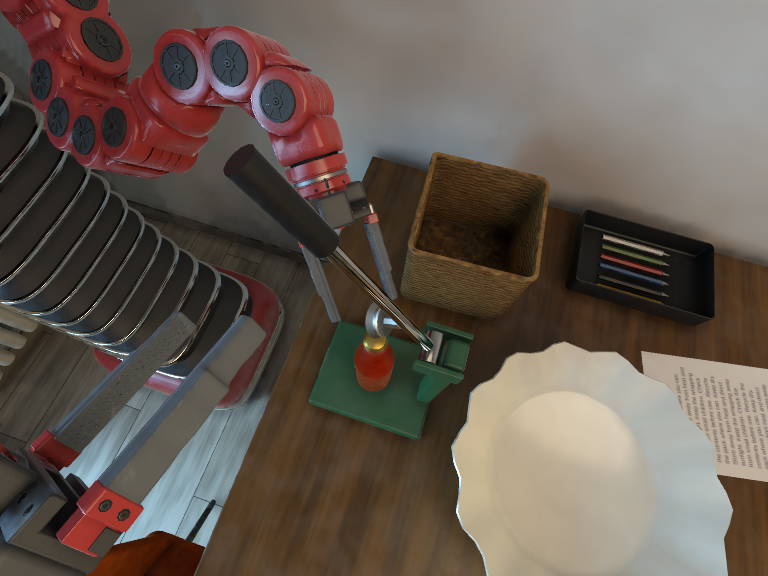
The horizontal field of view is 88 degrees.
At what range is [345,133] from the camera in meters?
0.92

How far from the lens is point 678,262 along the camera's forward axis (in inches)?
32.91

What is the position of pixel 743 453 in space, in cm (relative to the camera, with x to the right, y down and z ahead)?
(62.3, 28.7, 69.4)

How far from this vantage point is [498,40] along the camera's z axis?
24.64 inches

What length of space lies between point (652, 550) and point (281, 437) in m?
0.58

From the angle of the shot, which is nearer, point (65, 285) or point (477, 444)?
point (477, 444)

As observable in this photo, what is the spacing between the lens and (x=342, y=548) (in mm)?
618

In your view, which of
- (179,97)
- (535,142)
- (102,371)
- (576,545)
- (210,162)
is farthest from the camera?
(102,371)

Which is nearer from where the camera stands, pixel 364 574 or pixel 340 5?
pixel 364 574

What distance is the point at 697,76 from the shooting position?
0.58 metres

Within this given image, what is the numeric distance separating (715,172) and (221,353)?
87.3 centimetres

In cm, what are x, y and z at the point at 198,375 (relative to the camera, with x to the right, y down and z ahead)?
(-9.3, 4.4, 20.2)

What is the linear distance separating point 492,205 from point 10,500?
2.419 ft

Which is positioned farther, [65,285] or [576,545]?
[65,285]

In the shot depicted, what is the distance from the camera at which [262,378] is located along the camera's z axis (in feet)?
4.82

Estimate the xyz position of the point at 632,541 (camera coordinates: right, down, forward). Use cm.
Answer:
(36.1, 36.9, 58.2)

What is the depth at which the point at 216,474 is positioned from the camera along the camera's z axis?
134.1cm

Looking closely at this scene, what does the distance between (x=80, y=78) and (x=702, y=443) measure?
0.98 m

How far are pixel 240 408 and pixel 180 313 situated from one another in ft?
4.16

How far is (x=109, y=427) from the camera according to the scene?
4.546 feet

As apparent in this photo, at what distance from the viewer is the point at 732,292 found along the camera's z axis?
32.14 inches

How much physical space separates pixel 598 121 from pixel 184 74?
647 millimetres

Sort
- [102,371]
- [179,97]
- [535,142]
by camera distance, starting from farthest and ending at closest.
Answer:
[102,371]
[535,142]
[179,97]
